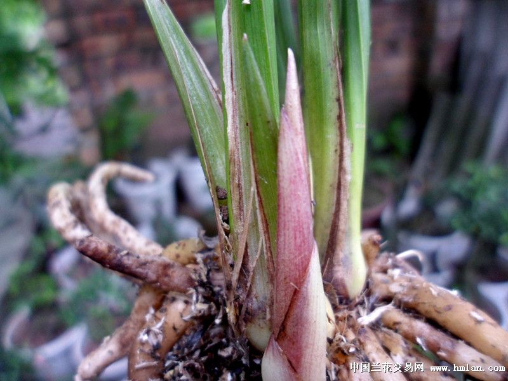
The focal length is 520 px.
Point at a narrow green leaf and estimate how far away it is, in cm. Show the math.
Location: (262, 141)
Edges: (245, 39), (274, 248)
Span in the image = √((274 − 245)² + (248 − 39)²) = 211 px
Actual span ≈ 4.2 cm
Depth = focal length × actual span / span in the image = 520 × 4.2 / 211 = 10.4 cm
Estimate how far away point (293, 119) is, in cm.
10.0
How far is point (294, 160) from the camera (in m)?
0.101
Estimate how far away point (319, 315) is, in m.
0.107
